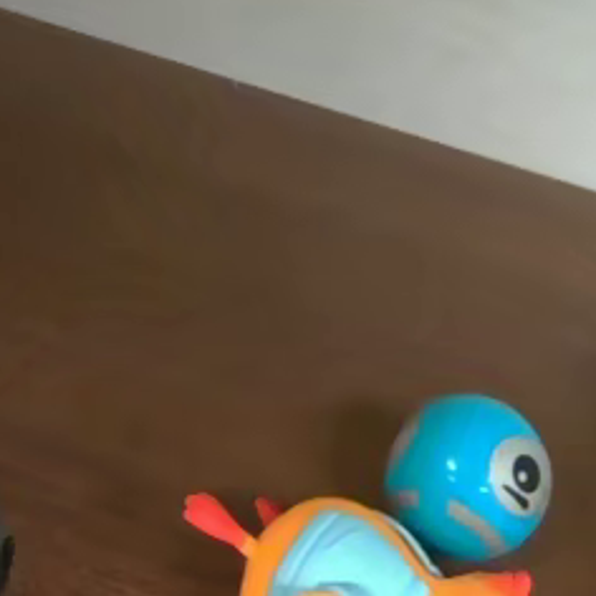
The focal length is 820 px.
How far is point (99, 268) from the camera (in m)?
0.401
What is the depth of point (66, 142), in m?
0.499
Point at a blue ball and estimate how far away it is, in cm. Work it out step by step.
Pixel: (468, 463)
Edges: (407, 427), (534, 528)
Size in pixels = sqrt((534 - 407)^2 + (528 - 427)^2) = 162 px
Actual size: about 5.3 cm
Distance = focal length * actual size / size in pixels = 820 * 5.3 / 162 = 26.8 cm
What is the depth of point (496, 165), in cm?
61.8
